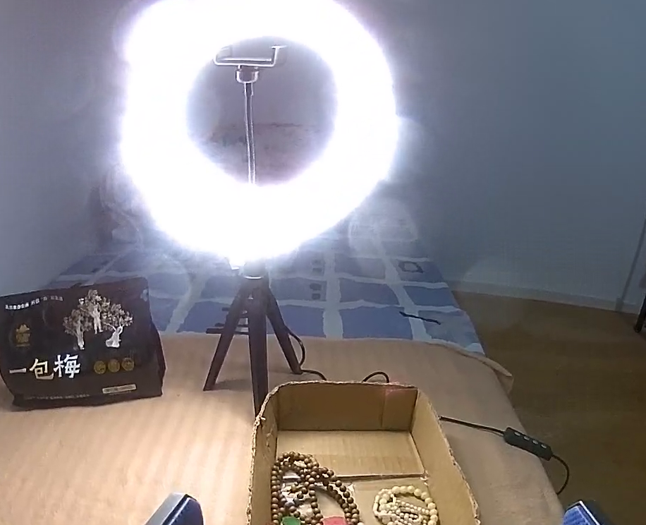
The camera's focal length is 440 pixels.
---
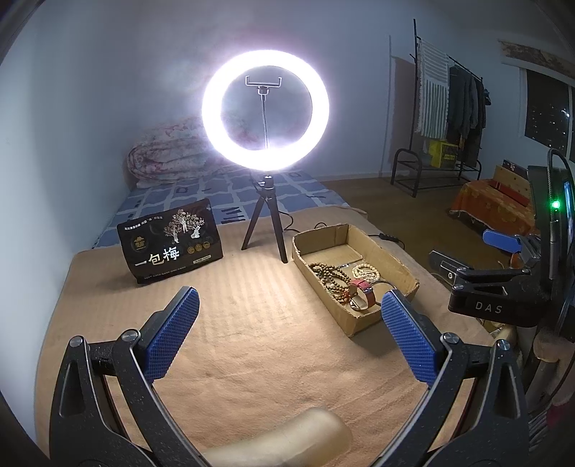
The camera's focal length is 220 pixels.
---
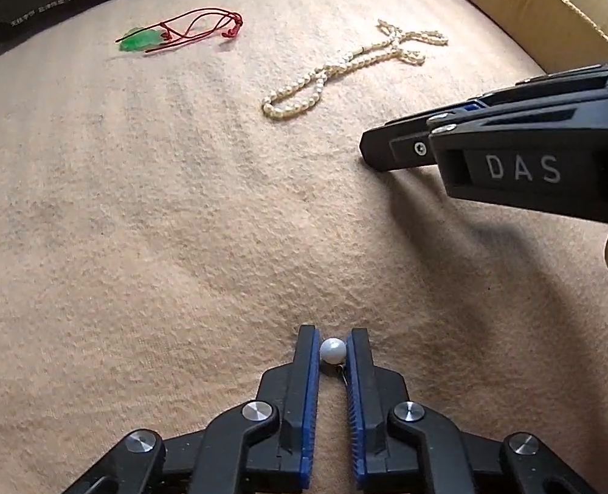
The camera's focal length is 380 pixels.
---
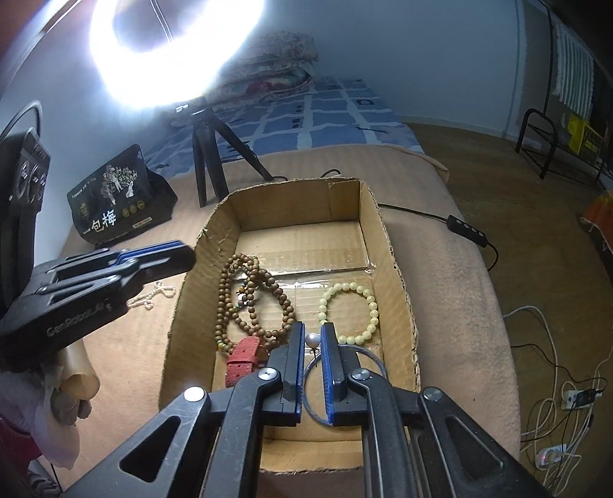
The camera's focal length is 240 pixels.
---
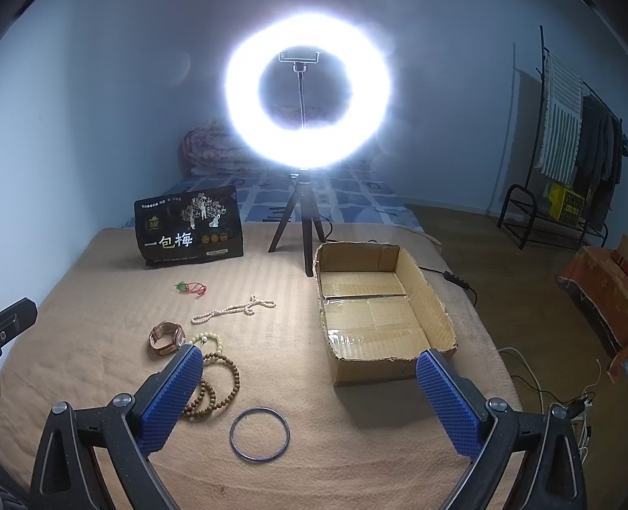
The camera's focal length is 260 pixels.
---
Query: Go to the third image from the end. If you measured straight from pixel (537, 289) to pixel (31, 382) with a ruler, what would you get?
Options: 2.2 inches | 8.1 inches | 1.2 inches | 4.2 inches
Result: 8.1 inches
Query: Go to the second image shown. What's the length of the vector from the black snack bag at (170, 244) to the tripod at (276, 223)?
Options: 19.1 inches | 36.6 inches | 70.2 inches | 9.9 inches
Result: 9.9 inches
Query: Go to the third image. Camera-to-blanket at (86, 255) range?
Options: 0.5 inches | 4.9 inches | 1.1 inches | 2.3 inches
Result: 4.9 inches
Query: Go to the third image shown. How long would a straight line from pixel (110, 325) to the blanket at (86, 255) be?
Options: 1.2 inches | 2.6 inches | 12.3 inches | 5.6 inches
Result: 1.2 inches
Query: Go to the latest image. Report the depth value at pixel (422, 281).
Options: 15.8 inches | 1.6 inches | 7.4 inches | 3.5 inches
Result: 15.8 inches
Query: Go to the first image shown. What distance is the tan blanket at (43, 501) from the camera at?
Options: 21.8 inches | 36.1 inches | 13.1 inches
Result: 13.1 inches
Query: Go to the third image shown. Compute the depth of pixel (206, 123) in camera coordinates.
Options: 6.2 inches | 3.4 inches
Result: 6.2 inches
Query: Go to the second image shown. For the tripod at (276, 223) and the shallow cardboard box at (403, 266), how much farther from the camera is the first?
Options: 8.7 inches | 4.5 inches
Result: 4.5 inches
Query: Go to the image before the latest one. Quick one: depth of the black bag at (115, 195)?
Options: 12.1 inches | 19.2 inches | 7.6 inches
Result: 12.1 inches
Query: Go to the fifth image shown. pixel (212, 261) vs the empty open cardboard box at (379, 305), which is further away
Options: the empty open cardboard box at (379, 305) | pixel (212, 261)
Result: pixel (212, 261)
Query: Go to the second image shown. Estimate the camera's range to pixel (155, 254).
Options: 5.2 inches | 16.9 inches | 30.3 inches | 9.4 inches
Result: 16.9 inches
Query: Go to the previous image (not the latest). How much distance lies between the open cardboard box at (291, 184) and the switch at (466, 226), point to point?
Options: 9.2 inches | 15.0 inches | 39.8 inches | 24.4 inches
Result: 9.2 inches
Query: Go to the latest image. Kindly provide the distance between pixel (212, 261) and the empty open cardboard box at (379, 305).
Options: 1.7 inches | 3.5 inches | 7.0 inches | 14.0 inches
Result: 14.0 inches
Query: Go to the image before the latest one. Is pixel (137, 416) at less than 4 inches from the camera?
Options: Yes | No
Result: No
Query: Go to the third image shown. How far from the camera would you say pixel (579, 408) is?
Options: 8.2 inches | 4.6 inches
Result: 4.6 inches
